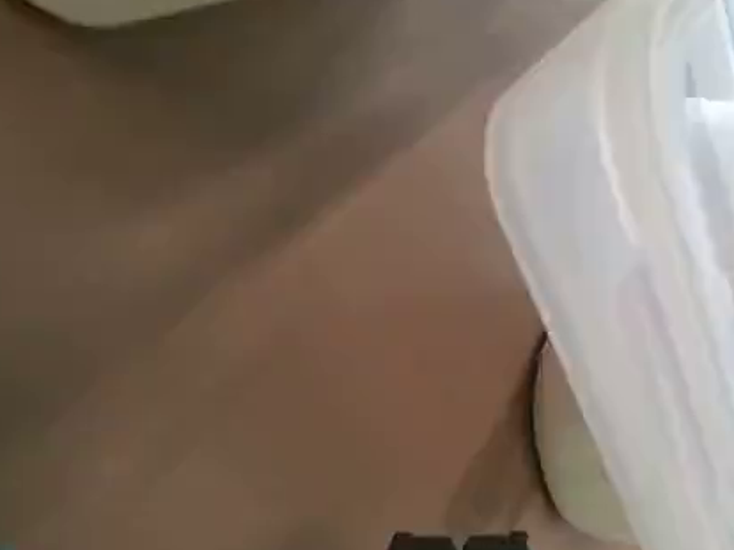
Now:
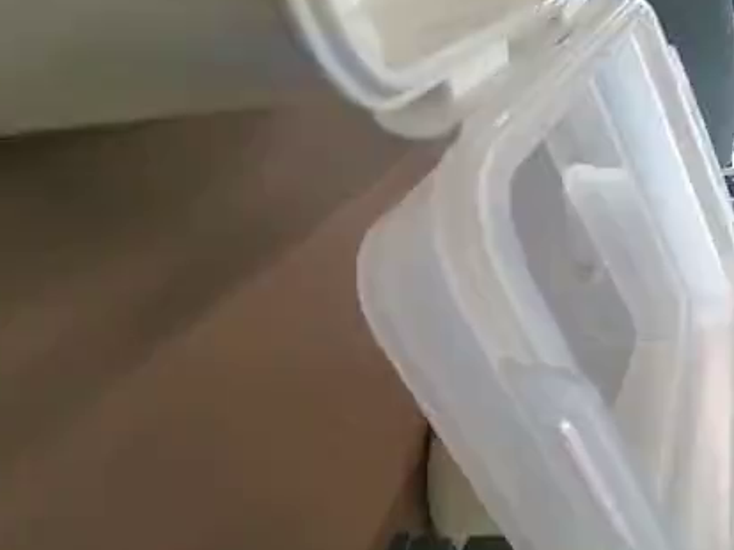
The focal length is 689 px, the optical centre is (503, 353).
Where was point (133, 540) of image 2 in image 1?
[259, 443]
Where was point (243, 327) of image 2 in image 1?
[356, 237]
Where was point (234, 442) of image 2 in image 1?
[350, 354]
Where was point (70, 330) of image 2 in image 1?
[195, 229]
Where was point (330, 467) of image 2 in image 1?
[440, 386]
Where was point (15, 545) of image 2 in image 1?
[153, 439]
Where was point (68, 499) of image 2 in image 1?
[199, 398]
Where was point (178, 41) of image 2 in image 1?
out of view
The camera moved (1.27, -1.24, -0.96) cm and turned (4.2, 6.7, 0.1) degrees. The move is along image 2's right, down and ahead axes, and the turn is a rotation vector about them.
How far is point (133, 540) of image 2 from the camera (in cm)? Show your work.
Match in image 1: (259, 443)
Lens distortion: small
With the camera's turn undone = (259, 443) rotated by (-4.2, -6.7, -0.1) degrees = (160, 502)
Shift in y = 502 − 540 = -38 px
Pixels from centre = 502 − 353 = 149 px
Depth = (focal length × move down − pixels from centre × move ahead) ÷ shift = (689 × (-1.24) − 149 × (-0.96)) ÷ (-38) = (-854.36 − (-143.04)) ÷ (-38) = -711.32 ÷ (-38) = 18.7 cm
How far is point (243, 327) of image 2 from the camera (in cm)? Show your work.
Match in image 1: (356, 237)
Lens distortion: small
With the camera's turn undone = (356, 237) rotated by (-4.2, -6.7, -0.1) degrees = (271, 286)
Shift in y = 286 − 327 = -41 px
Pixels from centre = 286 − 353 = -67 px
Depth = (focal length × move down − pixels from centre × move ahead) ÷ shift = (689 × (-1.24) − (-67) × (-0.96)) ÷ (-41) = (-854.36 − 64.32) ÷ (-41) = -918.68 ÷ (-41) = 22.4 cm
